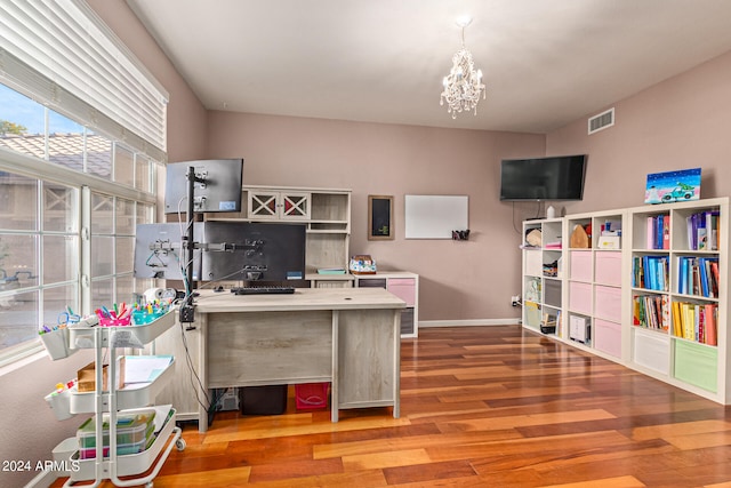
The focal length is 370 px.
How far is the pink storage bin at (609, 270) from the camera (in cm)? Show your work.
Endpoints: (607, 251), (607, 285)
Physical size ≈ 35.0 cm
Size in pixels = 285 − 251 = 34 px
Depth = focal length × physical size ÷ size in pixels = 370 × 35.0 ÷ 34 = 380.9 cm
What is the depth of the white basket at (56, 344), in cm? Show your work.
Endpoints: (52, 329), (60, 360)
Physical size ≈ 13.1 cm
Size in pixels = √((60 − 52)² + (360 − 329)²) = 32 px
Depth = focal length × physical size ÷ size in pixels = 370 × 13.1 ÷ 32 = 151.5 cm
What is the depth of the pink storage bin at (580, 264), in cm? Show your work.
Endpoints: (581, 250), (581, 281)
Physical size ≈ 34.8 cm
Size in pixels = 281 − 250 = 31 px
Depth = focal length × physical size ÷ size in pixels = 370 × 34.8 ÷ 31 = 415.4 cm
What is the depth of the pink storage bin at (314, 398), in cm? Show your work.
Endpoints: (294, 396), (329, 396)
Physical size ≈ 24.4 cm
Size in pixels = 329 − 294 = 35 px
Depth = focal length × physical size ÷ size in pixels = 370 × 24.4 ÷ 35 = 257.9 cm
